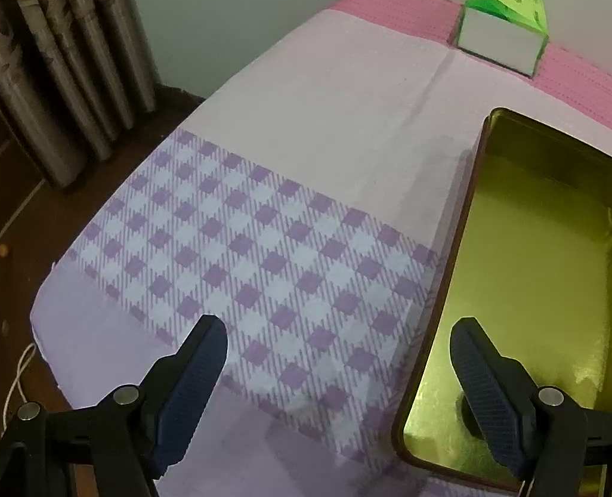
In the actual world, the surface at (94, 207) is how far from the surface at (438, 218)?
Answer:
Somewhere around 37.7 in.
What is the Euclidean distance between the checked cloth near (240, 249) and the surface at (411, 484)?
Answer:
Looks like 6.7 in.
Tell me the distance from the viewpoint to the checked cloth near (240, 249).
Answer:
I'd say 9.0 in.
Tell me how far into the scene the surface at (94, 207) sits, measured from the camera.
Answer:
Estimated at 35.4 in.
Need depth of the surface at (411, 484) from the camera.
Answer:
6.3 in.
the surface at (399, 398) further than 20 in from cam
Answer:
No.
